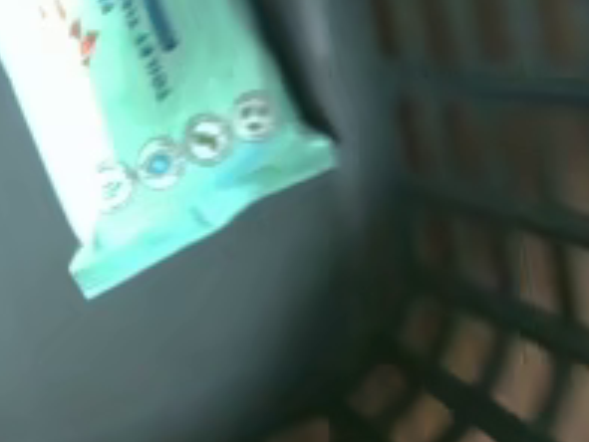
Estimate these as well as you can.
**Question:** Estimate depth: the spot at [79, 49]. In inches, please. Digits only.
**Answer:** 9.8

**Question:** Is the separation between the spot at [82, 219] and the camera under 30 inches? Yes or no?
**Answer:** yes

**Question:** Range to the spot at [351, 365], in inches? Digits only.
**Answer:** 12.4

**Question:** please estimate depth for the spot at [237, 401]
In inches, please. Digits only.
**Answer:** 12.1

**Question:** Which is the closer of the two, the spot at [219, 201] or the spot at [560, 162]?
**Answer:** spot at [560, 162]

